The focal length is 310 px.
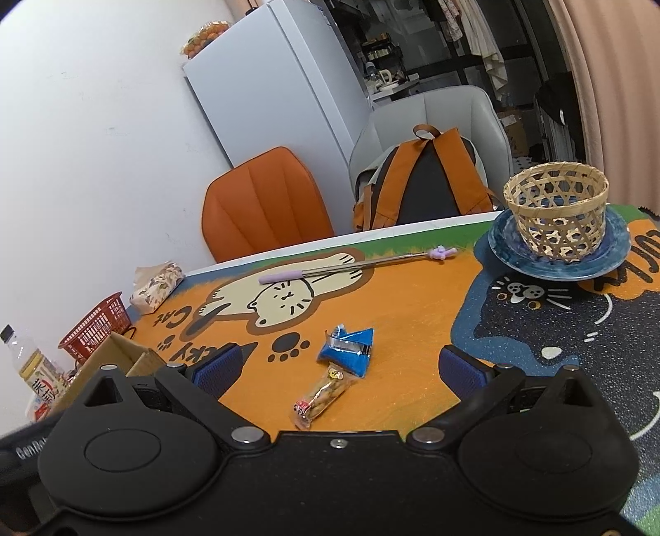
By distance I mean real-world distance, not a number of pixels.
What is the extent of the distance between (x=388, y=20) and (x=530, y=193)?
3170 millimetres

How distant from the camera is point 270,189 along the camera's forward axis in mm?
1091

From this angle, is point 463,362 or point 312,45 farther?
point 312,45

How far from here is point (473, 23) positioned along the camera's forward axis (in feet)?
4.961

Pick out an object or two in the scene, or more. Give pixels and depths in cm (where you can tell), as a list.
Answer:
- clear-wrapped bar (320, 399)
- blue packet (347, 349): 27.0 cm

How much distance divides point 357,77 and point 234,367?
150.4 cm

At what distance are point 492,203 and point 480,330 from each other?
43.2 centimetres

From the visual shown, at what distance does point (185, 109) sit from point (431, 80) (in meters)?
2.459

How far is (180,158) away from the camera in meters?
1.021

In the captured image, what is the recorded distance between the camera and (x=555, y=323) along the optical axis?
215 mm

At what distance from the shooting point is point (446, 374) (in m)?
0.115

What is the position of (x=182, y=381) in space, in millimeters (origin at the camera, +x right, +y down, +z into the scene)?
(-45, 32, 77)

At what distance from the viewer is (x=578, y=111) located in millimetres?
984

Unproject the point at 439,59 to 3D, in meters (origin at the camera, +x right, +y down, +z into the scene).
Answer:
(0.989, -2.081, 2.381)

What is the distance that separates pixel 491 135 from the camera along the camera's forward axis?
0.584m

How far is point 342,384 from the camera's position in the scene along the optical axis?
25.9 centimetres

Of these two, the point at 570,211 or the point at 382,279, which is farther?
the point at 382,279

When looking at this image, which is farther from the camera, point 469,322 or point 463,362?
point 469,322
